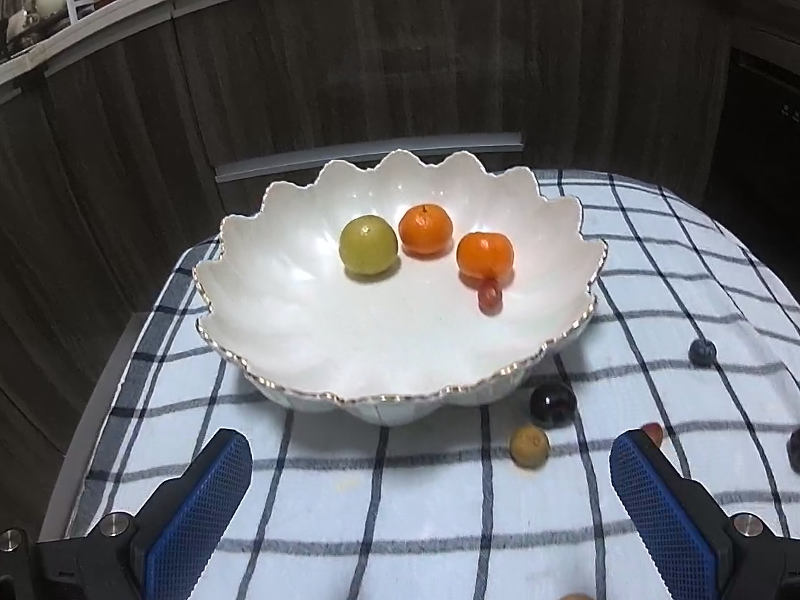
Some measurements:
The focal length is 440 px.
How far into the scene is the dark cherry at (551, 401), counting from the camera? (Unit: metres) 0.244
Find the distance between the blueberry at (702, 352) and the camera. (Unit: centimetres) 26.5
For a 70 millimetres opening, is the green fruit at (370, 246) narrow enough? yes
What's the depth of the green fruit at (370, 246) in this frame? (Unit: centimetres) 33.5
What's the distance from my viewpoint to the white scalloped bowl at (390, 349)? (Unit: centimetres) 29.9
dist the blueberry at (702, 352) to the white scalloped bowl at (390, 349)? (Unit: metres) 0.222
